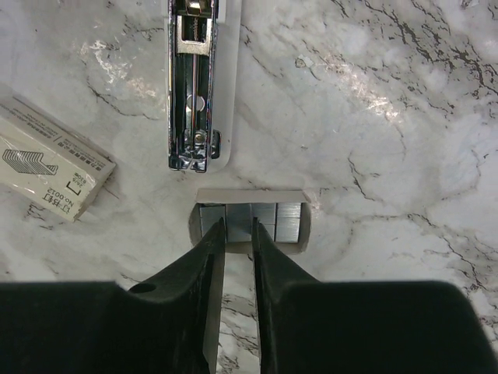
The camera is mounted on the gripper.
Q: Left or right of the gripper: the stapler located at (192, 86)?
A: Looks like left.
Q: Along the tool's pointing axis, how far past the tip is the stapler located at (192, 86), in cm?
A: About 2 cm.
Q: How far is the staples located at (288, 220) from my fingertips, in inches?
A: Around 1 in, I'd say.
